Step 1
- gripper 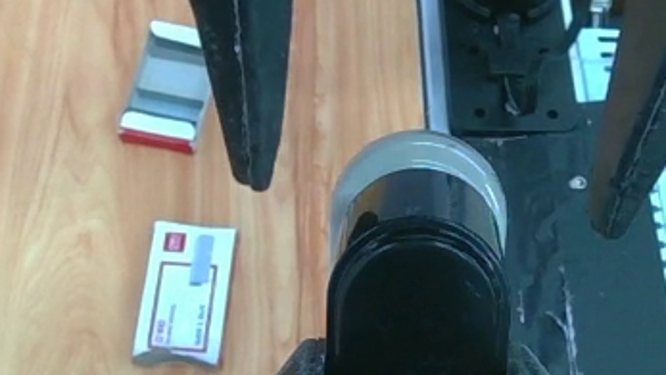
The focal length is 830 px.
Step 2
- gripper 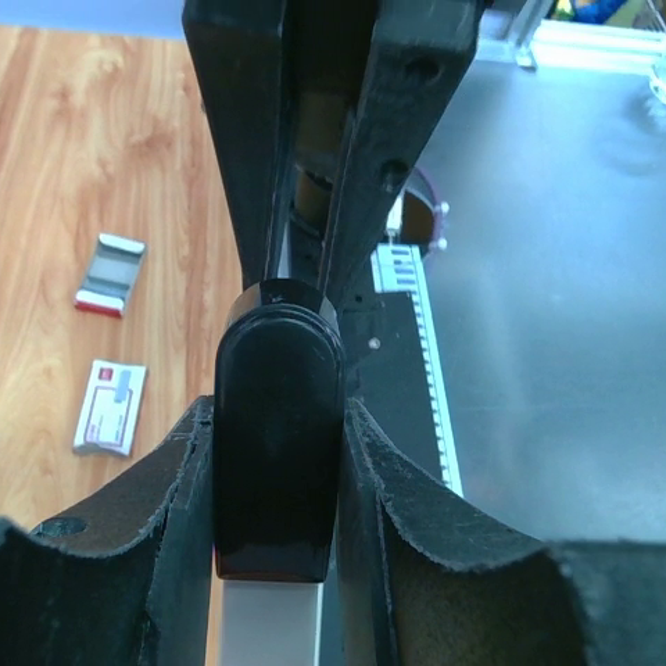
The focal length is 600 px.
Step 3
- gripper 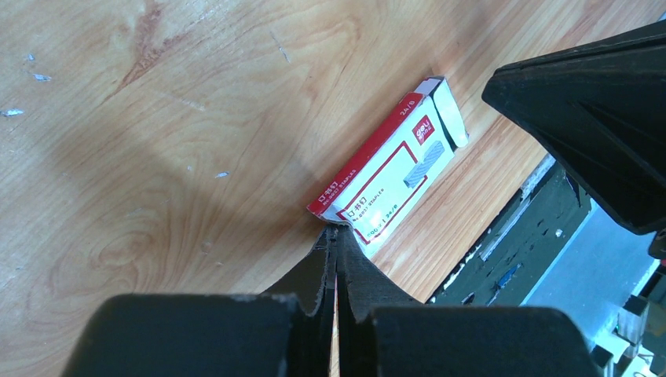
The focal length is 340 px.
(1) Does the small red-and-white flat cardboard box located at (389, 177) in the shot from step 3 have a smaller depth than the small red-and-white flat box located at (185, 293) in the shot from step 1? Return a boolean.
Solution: true
